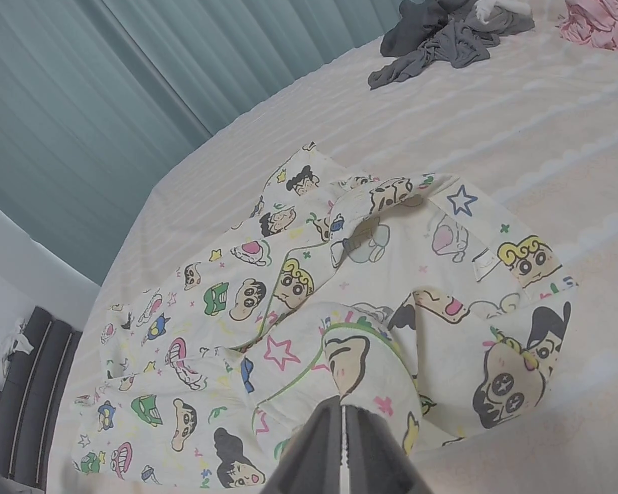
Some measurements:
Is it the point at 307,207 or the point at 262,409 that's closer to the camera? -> point at 262,409
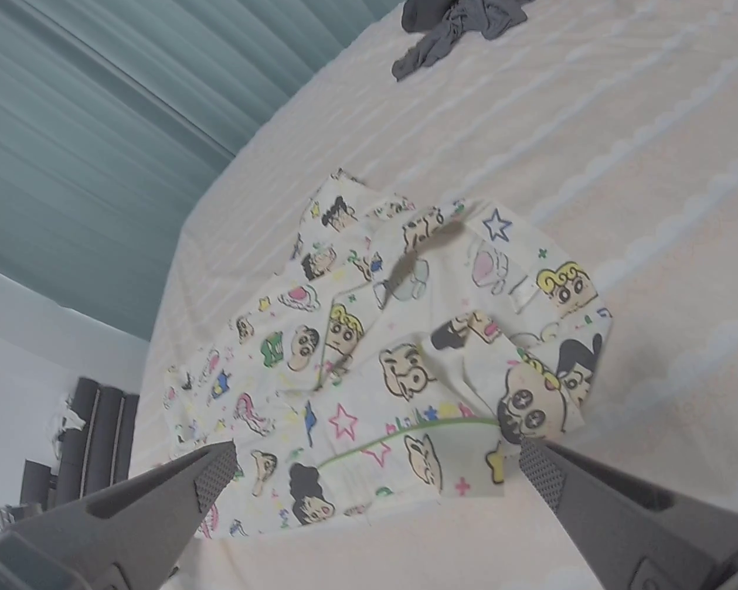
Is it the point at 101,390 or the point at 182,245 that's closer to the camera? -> point at 182,245
